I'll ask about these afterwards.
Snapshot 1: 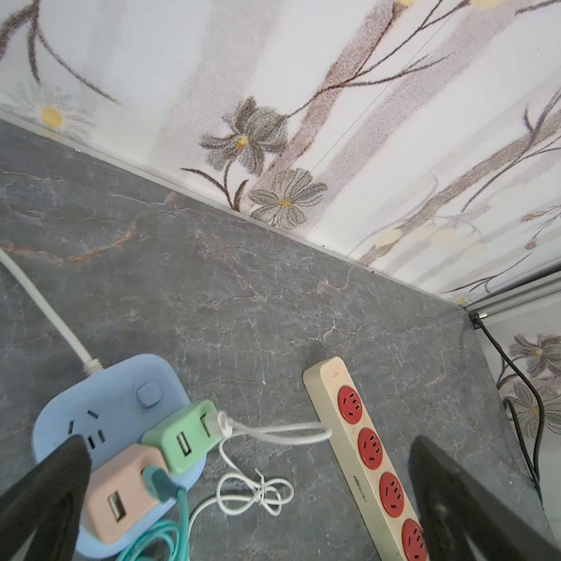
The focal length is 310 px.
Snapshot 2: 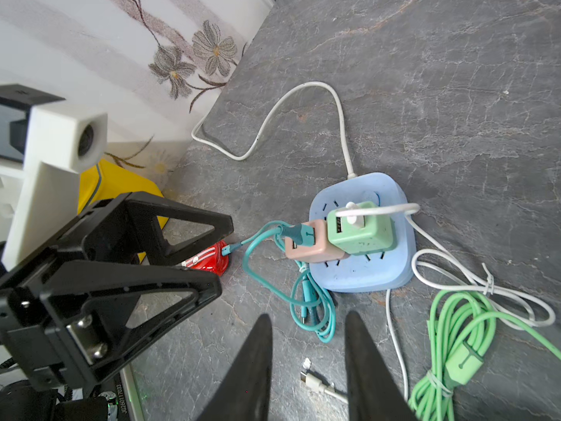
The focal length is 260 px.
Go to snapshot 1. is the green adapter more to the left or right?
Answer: left
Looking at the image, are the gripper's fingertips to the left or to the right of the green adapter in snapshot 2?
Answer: left
